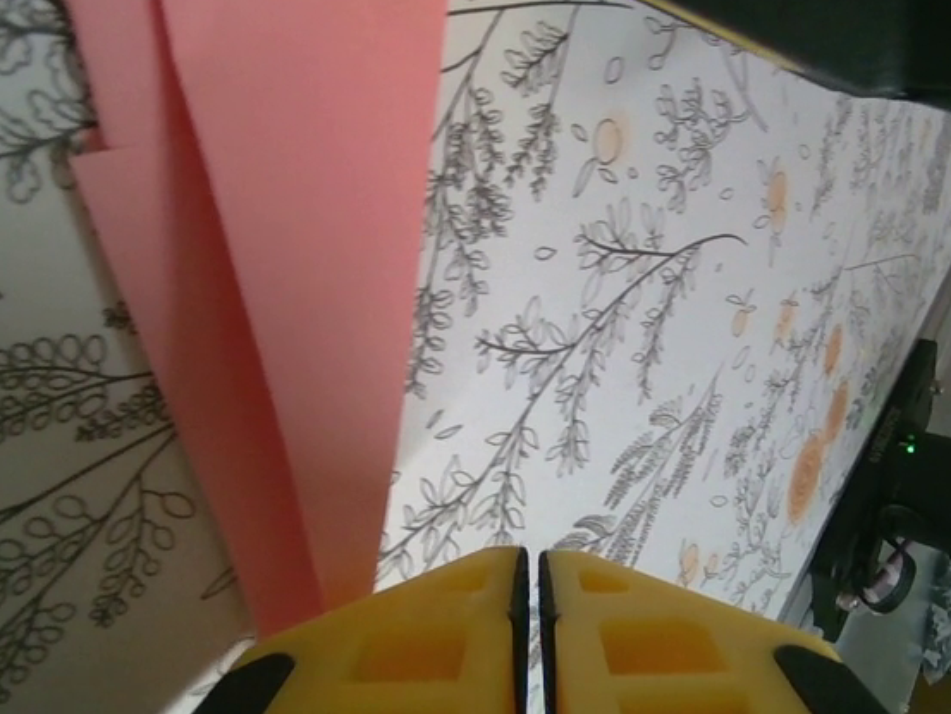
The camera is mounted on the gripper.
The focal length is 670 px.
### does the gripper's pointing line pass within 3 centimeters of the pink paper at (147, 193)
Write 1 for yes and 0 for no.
0

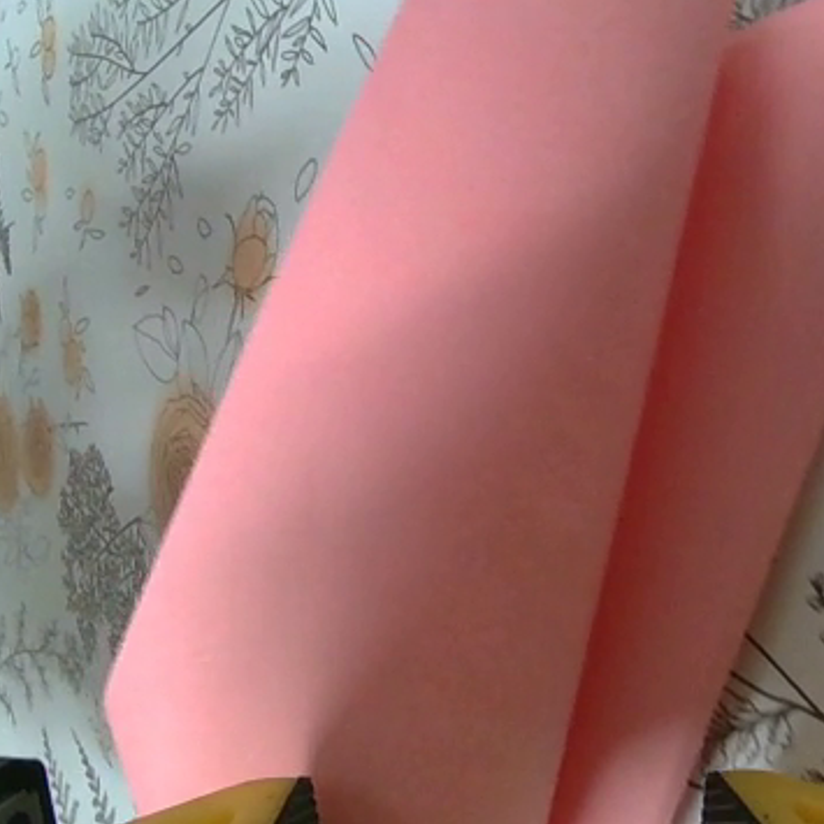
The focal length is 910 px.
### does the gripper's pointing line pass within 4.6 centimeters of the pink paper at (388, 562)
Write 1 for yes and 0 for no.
1

